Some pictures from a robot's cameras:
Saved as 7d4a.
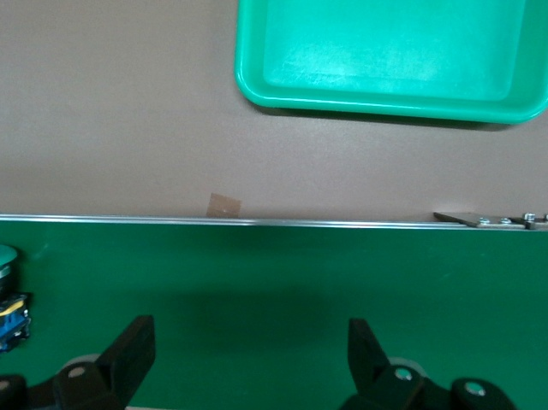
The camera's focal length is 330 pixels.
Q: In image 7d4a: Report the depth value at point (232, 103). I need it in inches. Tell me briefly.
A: Close to 11.6 inches.
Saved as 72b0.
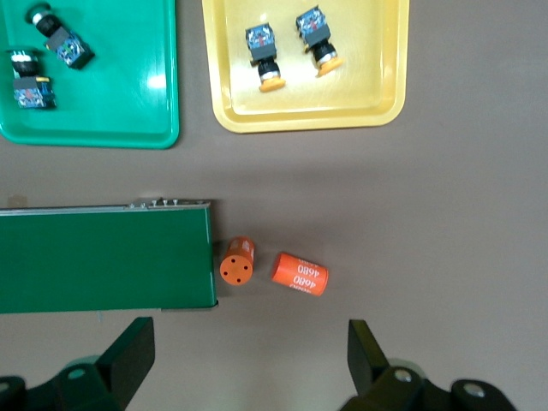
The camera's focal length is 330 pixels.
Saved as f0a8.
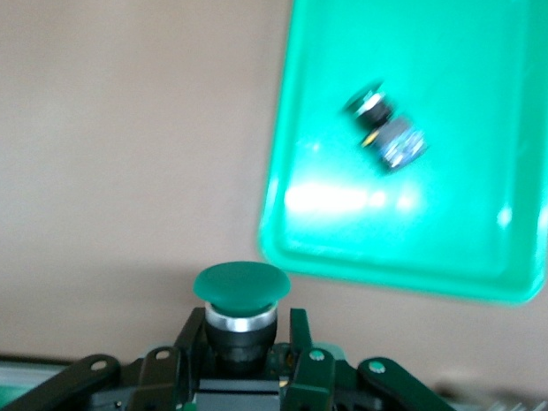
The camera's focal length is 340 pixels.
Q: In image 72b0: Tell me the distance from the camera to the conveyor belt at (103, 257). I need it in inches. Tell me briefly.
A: 18.1 inches, roughly.
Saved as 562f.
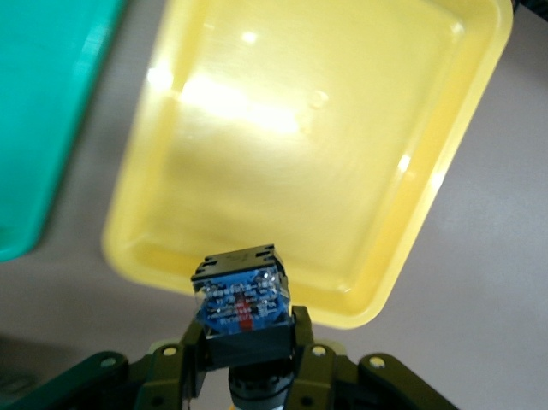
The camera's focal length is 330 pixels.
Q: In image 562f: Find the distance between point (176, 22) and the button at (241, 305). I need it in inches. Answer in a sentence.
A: I get 8.2 inches.
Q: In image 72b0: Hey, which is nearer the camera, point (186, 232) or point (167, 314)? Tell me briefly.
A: Point (186, 232), it seems.
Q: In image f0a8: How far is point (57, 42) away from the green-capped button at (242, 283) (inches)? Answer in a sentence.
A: It comes to 13.7 inches.
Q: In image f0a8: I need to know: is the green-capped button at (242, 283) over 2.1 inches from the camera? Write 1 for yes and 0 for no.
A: 1
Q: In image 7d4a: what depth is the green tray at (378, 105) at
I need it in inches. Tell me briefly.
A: About 10.3 inches from the camera.
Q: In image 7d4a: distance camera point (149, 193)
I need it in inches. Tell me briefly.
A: Depth: 12.2 inches.
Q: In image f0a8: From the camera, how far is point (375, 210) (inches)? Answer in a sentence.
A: It's about 12.7 inches away.
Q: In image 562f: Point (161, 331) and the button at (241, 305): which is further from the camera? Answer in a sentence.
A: Point (161, 331) lies farther out.
